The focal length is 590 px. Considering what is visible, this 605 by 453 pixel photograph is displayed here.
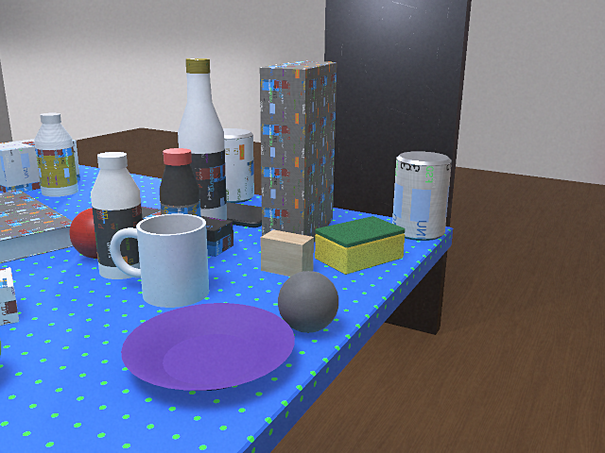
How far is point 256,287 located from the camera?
2.131 feet

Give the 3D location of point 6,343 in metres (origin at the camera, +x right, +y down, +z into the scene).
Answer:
(-0.264, 0.105, 0.534)

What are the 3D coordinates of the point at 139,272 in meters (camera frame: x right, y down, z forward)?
(-0.173, 0.049, 0.632)

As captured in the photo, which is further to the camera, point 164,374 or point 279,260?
point 279,260

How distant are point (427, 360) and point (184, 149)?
1727 millimetres

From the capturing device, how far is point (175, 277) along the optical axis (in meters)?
0.59

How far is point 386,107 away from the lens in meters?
2.18

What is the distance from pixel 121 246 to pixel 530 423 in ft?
5.27

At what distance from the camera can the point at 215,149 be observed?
76.9cm

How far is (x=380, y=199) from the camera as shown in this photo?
229.8cm

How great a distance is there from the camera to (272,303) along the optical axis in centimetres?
61.2

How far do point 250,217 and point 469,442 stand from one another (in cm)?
124.8

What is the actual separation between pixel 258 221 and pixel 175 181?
8.41 inches

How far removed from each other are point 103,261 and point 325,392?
1.45 m

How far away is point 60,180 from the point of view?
971 millimetres

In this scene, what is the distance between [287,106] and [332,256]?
183mm

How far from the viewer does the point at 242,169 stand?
937 millimetres

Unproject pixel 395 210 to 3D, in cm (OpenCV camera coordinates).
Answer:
(12.8, -2.2, 80.5)

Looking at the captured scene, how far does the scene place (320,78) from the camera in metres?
0.73
